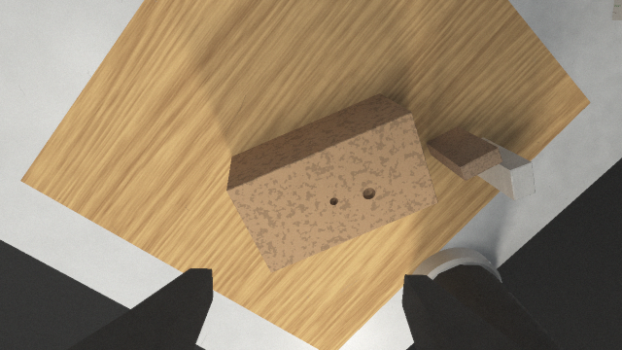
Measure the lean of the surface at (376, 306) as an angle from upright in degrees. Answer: Approx. 89°
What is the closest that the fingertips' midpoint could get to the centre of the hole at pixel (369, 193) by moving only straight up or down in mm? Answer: Approx. 58 mm
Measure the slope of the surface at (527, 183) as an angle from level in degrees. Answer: Approx. 0°
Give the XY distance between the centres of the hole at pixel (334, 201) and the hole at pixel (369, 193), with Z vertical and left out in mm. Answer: Approx. 24 mm
